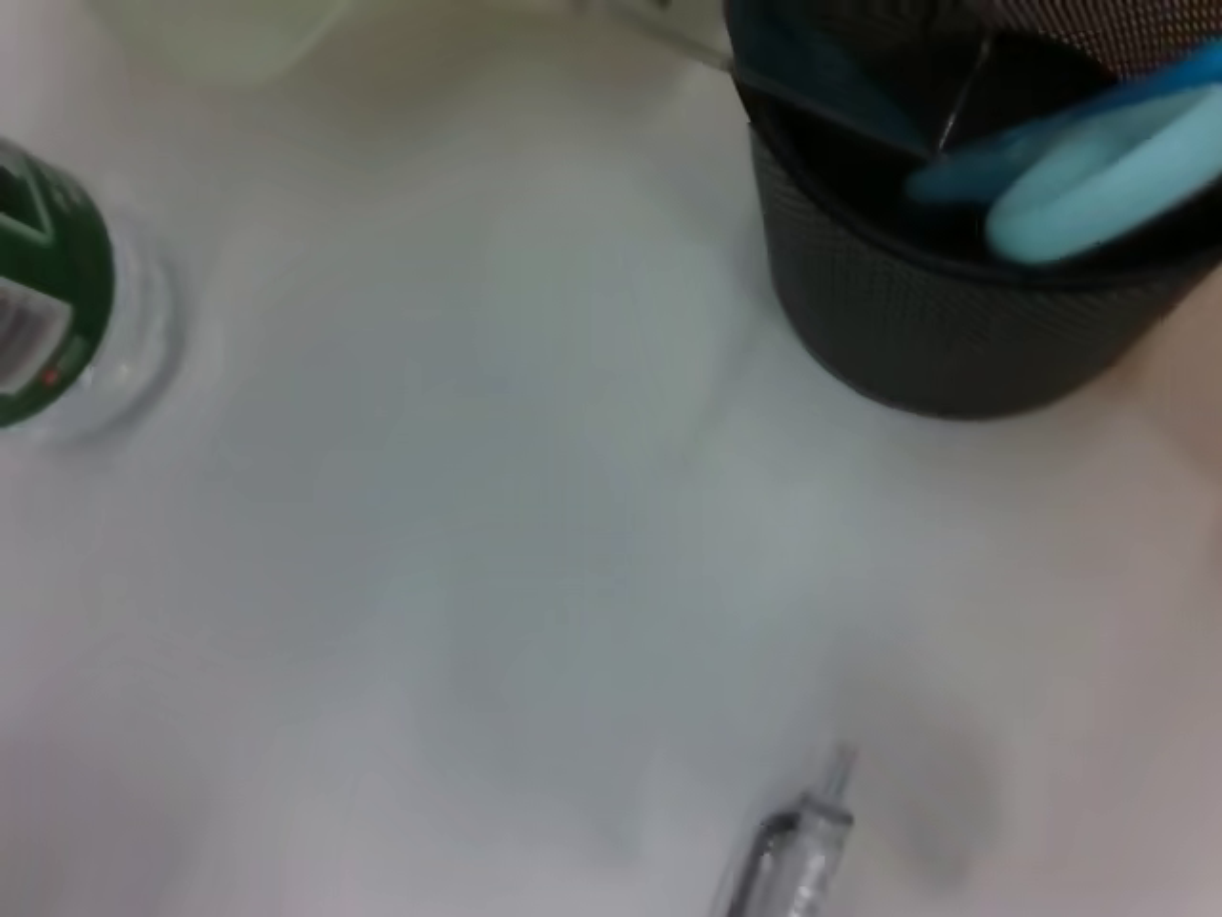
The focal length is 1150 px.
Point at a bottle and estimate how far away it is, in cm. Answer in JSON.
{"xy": [86, 291], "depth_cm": 22.8}
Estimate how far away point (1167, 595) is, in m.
0.22
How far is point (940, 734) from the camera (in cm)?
22.6
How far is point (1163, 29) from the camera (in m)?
0.21
